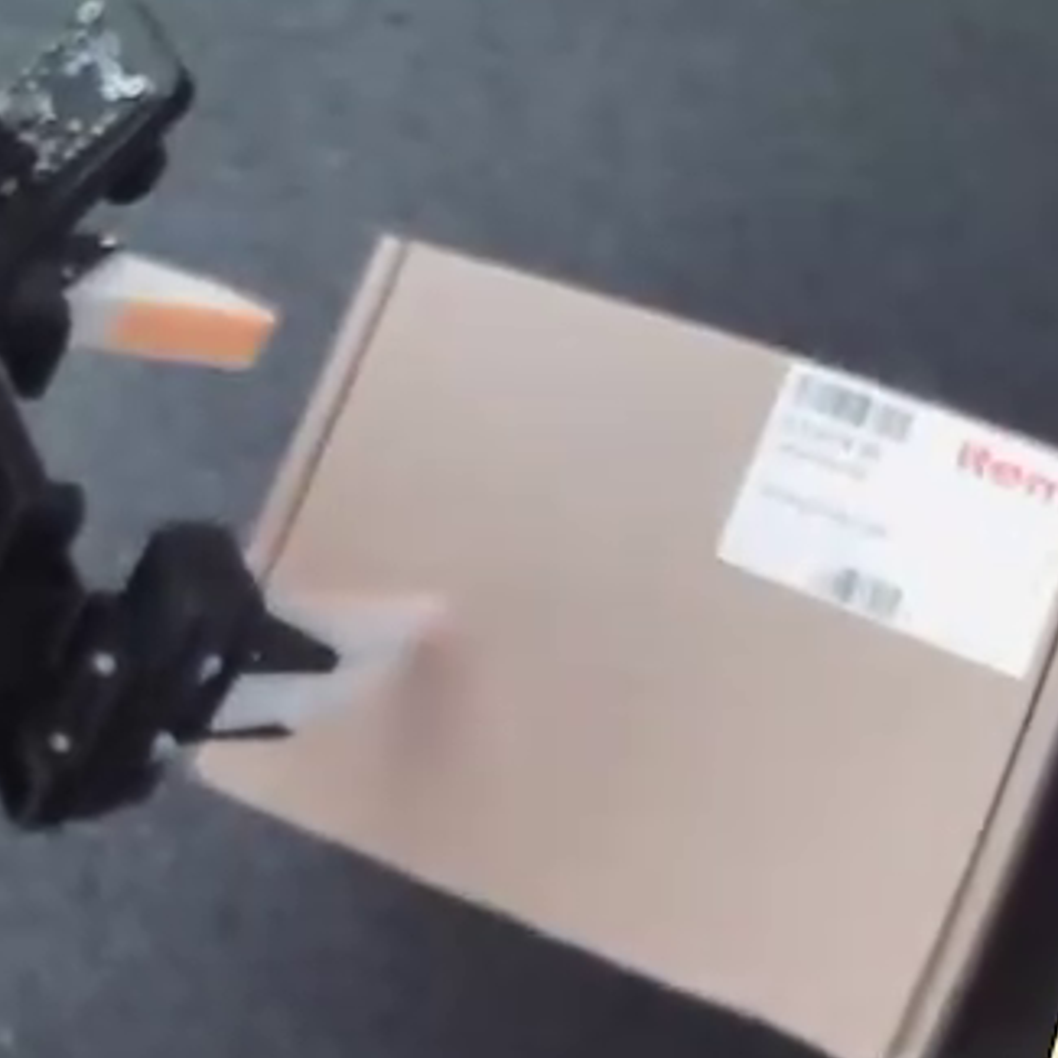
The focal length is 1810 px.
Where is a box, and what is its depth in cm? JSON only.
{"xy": [682, 691], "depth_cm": 35.3}
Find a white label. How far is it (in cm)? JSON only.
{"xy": [903, 515], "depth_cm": 34.1}
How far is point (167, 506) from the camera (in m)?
0.508
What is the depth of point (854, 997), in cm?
33.1
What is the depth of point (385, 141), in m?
0.506
